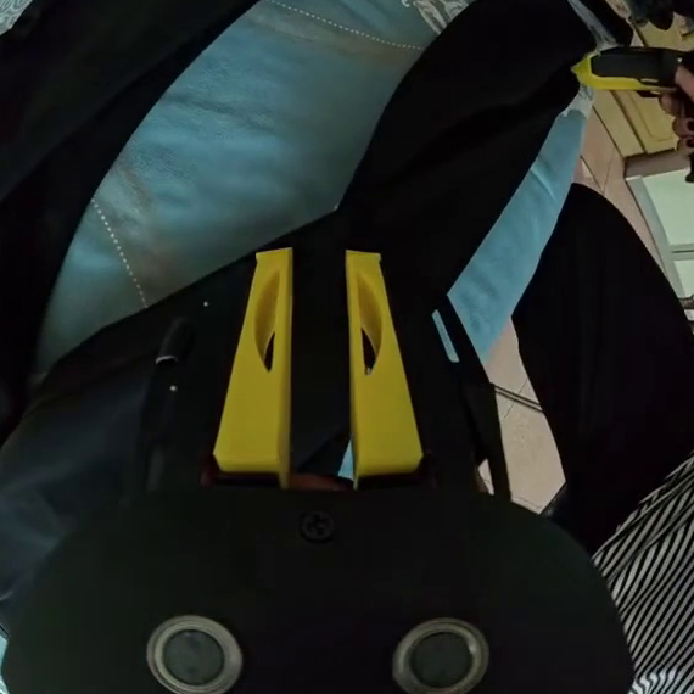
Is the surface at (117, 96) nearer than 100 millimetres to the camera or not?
No
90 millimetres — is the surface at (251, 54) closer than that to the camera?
No
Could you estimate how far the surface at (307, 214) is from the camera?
About 244 millimetres
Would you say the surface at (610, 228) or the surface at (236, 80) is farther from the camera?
The surface at (610, 228)
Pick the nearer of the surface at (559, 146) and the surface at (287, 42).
The surface at (287, 42)
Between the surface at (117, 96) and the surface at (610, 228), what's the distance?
About 545 millimetres
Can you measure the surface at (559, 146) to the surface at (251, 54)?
About 357 millimetres
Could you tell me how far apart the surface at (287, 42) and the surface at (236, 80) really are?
About 63 millimetres
